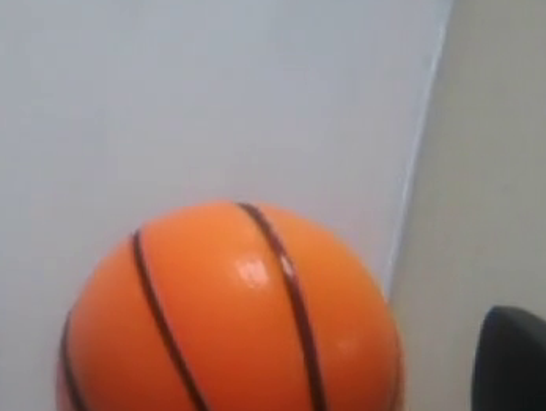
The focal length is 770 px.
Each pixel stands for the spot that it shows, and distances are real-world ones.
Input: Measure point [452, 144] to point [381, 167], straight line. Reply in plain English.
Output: Around 1.7 cm.
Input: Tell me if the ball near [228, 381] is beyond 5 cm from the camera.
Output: Yes
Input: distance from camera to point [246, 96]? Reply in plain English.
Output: Roughly 17.0 cm.
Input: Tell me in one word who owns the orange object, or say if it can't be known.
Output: Unknown
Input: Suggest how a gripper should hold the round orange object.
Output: Gently, around its widest part.
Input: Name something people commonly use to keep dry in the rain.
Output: An umbrella.
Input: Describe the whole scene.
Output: A shiny orange ball with dark curved lines, like a small basketball, is at the bottom of the view. Behind it is a plain pale grey surface with an edge, beyond which is a beige-grey area. A dark rounded shape, possibly part of the gripper, pokes in at the lower right.
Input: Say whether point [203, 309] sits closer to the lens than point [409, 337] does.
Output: Yes
